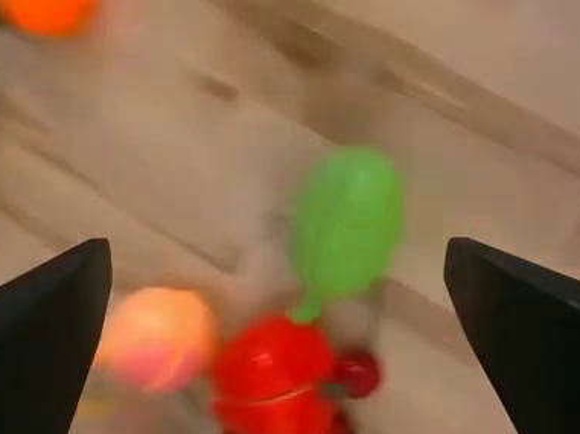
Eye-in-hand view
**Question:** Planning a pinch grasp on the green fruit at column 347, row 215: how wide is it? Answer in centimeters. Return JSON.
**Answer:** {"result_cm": 4.7}

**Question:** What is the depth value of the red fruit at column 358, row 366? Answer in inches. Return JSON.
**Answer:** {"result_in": 9.2}

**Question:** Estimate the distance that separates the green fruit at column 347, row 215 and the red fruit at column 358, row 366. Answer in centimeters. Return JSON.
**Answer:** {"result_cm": 8.0}

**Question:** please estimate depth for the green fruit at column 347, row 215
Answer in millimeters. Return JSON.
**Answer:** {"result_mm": 206}

